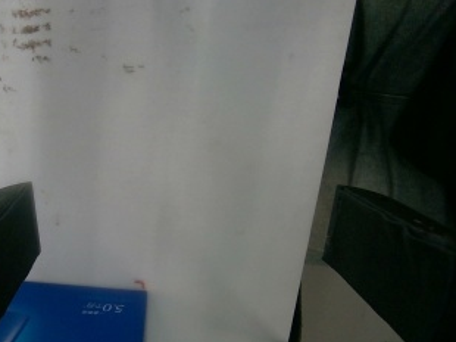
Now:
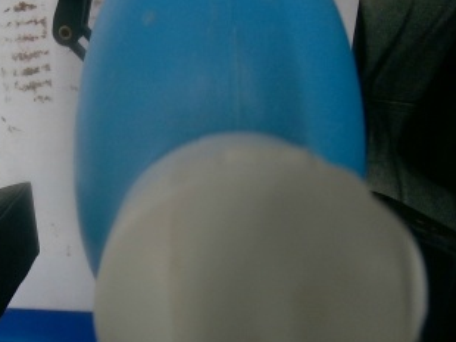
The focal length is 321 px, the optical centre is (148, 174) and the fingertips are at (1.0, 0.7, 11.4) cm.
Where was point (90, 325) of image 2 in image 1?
[78, 298]
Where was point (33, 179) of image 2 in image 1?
[25, 142]
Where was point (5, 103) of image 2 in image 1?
[2, 62]
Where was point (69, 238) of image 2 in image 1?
[60, 206]
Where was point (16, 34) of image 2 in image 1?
out of view
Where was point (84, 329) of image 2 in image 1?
[72, 302]
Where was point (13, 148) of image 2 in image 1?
[8, 109]
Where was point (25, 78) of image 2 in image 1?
[24, 37]
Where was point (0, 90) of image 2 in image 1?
out of view
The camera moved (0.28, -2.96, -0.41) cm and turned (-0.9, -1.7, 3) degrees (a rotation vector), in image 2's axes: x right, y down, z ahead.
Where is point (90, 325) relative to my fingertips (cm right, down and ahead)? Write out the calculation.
In image 1: (78, 298)
Lens distortion: small
Corrected for the turn = (78, 298) rotated by (0.9, 1.7, -3) degrees = (95, 295)
Disparity in y = 295 - 325 = -30 px
Pixels from centre = 295 - 174 = 121 px
Depth = (focal length * move down - pixels from centre * move ahead) / disparity = (321 * (-2.96) - 121 * (-0.41)) / (-30) = (-950.16 - (-49.61)) / (-30) = -900.55 / (-30) = 30.0 cm
Right of the camera = (x - centre x) * depth / focal length = (90 - 148) * 30.0 / 321 = -5.4 cm
Down from the camera = (y - centre y) * depth / focal length = (325 - 174) * 30.0 / 321 = 14.1 cm
From the fingertips = (right, down, depth) - fingertips = (-5.4, 14.1, 30.0) - (1.0, 0.7, 11.4) = (-6.4, 13.4, 18.6) cm
Between the fingers? no
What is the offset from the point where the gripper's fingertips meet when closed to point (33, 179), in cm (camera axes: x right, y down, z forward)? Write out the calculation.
In image 1: (25, 142)
Lens distortion: small
Corrected for the turn = (25, 142) rotated by (0.9, 1.7, -3) degrees = (34, 143)
Disparity in y = 143 - 179 = -36 px
Pixels from centre = 143 - 174 = -31 px
Depth = (focal length * move down - pixels from centre * move ahead) / disparity = (321 * (-2.96) - (-31) * (-0.41)) / (-36) = (-950.16 - 12.71) / (-36) = -962.87 / (-36) = 26.7 cm
Right of the camera = (x - centre x) * depth / focal length = (33 - 148) * 26.7 / 321 = -9.6 cm
Down from the camera = (y - centre y) * depth / focal length = (179 - 174) * 26.7 / 321 = 0.4 cm
From the fingertips = (right, down, depth) - fingertips = (-9.6, 0.4, 26.7) - (1.0, 0.7, 11.4) = (-10.6, -0.3, 15.3) cm
Between the fingers? no
